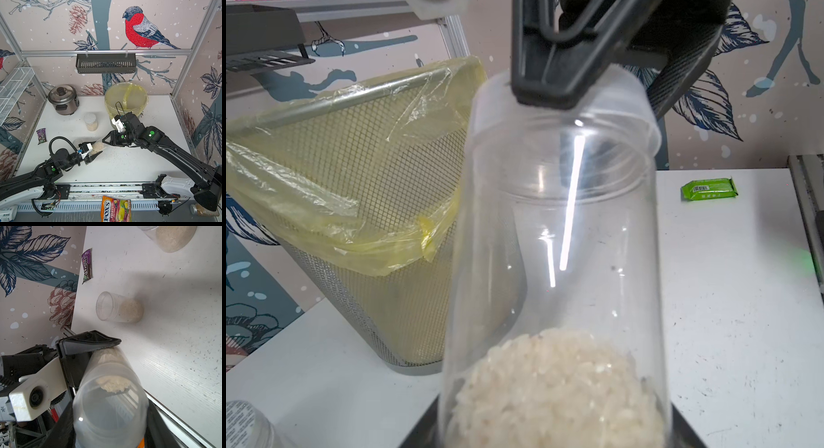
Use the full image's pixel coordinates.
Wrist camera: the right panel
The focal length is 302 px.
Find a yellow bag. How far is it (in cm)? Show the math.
Location: (332, 167)
Opposite edges: (327, 92), (378, 275)
Size in pixels = sqrt((378 - 327)**2 + (275 - 92)**2) = 190 px
Physical size ~ 13.4 cm
Depth = focal length * physical size / size in pixels = 302 * 13.4 / 190 = 21.3 cm
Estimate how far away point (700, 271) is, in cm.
38.7
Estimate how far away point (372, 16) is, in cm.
62.9
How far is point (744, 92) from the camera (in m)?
0.549
